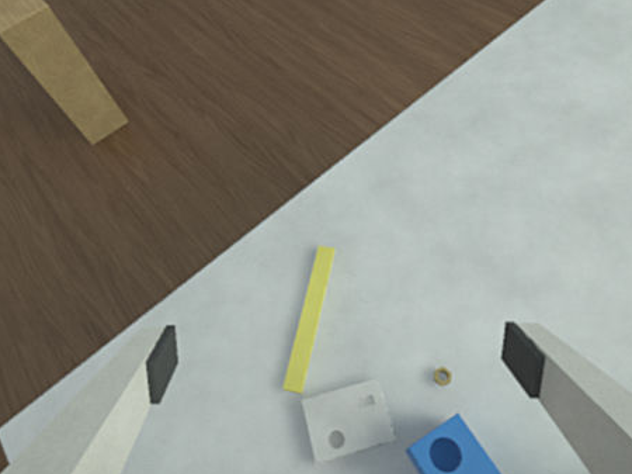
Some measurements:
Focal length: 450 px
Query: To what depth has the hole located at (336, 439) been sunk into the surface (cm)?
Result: around 0.6 centimeters
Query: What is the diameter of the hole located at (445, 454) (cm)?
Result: around 2.1 centimeters
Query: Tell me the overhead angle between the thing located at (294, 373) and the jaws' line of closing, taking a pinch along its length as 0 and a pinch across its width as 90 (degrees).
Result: around 76°
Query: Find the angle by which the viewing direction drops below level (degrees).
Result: around 62°
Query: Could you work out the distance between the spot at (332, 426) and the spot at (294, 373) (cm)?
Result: around 5.2 centimeters
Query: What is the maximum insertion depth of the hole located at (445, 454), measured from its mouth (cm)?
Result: around 1.5 centimeters
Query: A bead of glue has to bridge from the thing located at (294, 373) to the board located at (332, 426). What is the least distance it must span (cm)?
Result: around 0.6 centimeters
